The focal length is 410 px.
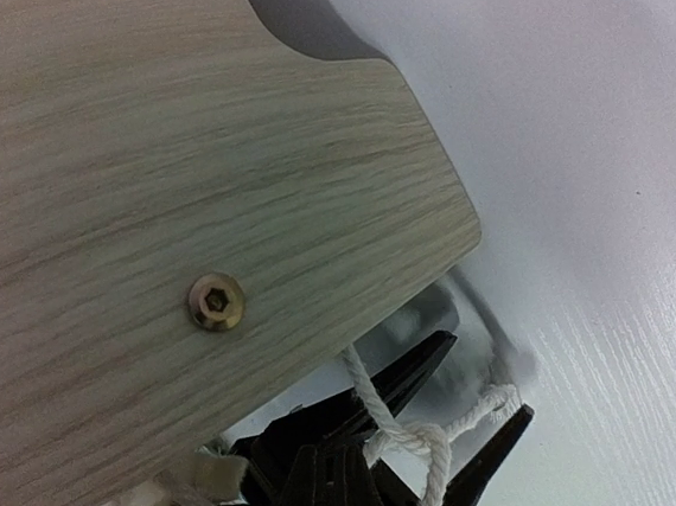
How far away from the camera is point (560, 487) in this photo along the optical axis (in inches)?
5.96

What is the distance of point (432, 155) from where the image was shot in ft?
0.439

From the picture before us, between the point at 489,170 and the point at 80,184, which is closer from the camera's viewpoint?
the point at 80,184

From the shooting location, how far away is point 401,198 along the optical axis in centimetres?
11.9

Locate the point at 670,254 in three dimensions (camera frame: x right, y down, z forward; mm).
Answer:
(103, 0, 98)

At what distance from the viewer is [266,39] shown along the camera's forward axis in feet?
0.350

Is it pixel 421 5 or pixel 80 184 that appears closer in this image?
pixel 80 184

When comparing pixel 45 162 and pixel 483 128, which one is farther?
pixel 483 128

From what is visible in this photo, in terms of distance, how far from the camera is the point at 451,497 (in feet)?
0.370

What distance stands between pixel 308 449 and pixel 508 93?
0.391 feet

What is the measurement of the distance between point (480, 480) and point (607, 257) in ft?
0.277

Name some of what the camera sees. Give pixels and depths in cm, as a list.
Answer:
- light plywood pet bed (145,149): 7.9 cm

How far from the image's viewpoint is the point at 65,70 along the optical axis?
71mm

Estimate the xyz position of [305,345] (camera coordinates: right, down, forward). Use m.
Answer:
(-0.007, 0.020, 0.088)

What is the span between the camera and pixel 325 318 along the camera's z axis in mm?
93

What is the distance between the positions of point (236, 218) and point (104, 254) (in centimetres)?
3.0

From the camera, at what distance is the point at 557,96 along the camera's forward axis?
0.107 m

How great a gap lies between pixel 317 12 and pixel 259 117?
0.087m
